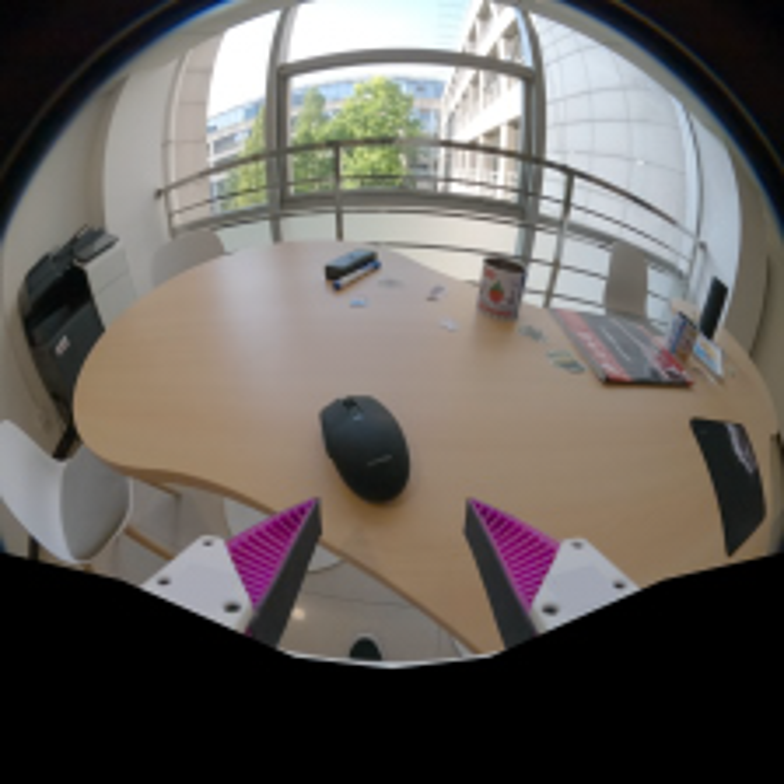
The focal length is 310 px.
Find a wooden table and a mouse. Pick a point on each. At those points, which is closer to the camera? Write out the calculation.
Wooden table: pixel (211, 369), depth: about 35.7 cm
Mouse: pixel (365, 442), depth: about 23.1 cm
Compare the depths: 23.1 < 35.7
Closer to the camera: mouse
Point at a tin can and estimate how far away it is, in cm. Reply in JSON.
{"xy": [505, 288], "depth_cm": 42.1}
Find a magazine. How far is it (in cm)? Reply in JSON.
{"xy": [621, 344], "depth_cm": 41.8}
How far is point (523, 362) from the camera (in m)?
0.374
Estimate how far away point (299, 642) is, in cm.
66.7
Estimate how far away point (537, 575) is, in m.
0.081
